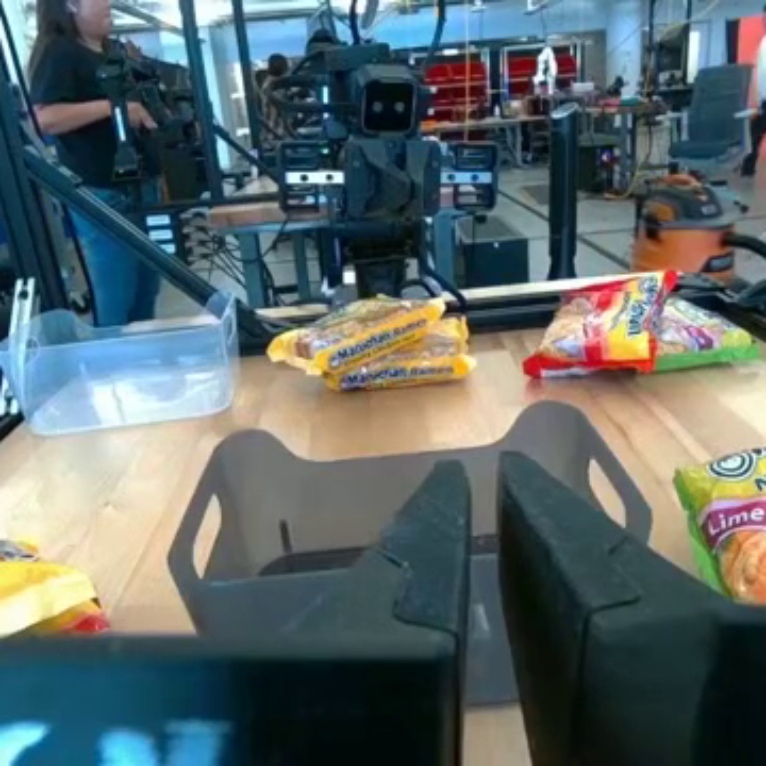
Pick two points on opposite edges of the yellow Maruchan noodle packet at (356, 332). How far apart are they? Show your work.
Actual span ≈ 15.0 cm
Edges: (288, 363), (436, 298)
Span in pixels = √((436 - 288)² + (363 - 298)²) = 162 px
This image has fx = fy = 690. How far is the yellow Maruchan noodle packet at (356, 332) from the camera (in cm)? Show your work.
Depth = focal length × actual span / span in pixels = 690 × 15.0 / 162 = 63.9 cm
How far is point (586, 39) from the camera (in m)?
4.053
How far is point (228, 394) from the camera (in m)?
0.608
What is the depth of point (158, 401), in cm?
60.0
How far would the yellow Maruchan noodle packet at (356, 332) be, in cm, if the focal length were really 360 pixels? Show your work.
Depth = focal length × actual span / span in pixels = 360 × 15.0 / 162 = 33.3 cm
